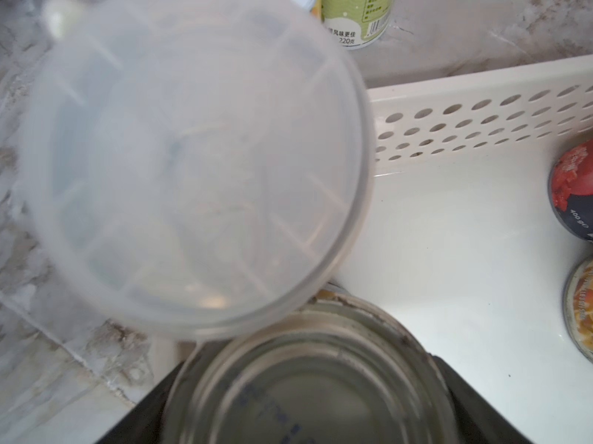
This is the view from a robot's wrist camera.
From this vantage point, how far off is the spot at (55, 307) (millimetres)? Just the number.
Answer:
186
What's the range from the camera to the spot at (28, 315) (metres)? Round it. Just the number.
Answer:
0.19
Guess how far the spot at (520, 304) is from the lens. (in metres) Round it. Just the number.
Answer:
0.16
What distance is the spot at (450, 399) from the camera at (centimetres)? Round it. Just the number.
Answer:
7
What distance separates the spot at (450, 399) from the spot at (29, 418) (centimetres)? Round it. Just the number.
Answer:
26
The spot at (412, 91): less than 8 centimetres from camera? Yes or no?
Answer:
no
